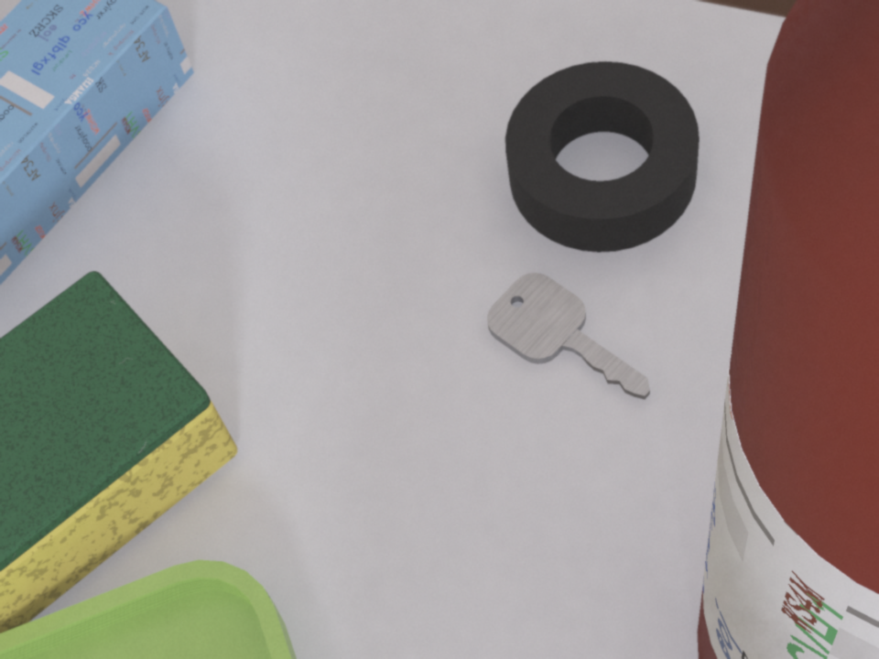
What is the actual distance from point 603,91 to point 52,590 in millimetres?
224

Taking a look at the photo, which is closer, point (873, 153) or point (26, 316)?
point (873, 153)

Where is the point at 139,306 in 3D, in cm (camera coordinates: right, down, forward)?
(-9.5, -0.7, 47.5)

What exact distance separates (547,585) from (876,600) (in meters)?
0.174

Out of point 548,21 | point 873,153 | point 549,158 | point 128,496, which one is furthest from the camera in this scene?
point 548,21

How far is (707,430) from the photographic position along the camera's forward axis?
1.418 feet

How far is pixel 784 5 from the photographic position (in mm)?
1319

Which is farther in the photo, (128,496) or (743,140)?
(743,140)

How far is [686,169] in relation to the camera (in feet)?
1.487

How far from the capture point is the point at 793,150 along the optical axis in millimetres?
192

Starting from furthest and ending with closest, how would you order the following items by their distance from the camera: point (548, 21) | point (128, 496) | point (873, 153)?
point (548, 21), point (128, 496), point (873, 153)

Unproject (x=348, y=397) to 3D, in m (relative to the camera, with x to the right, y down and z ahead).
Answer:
(-0.027, 0.021, 0.451)

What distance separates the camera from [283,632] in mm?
404

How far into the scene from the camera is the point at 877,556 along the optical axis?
0.235m

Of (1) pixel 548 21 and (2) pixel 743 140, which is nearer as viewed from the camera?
(2) pixel 743 140

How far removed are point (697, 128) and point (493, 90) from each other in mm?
75

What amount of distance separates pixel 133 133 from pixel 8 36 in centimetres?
5.0

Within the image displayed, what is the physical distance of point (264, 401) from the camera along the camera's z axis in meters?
0.453

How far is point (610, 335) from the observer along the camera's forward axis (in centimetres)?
45.1

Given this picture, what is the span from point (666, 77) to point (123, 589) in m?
0.238

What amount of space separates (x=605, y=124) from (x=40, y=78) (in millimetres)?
181

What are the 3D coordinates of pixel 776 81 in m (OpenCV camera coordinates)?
(0.045, -0.033, 0.200)

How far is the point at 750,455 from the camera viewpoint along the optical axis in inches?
10.12
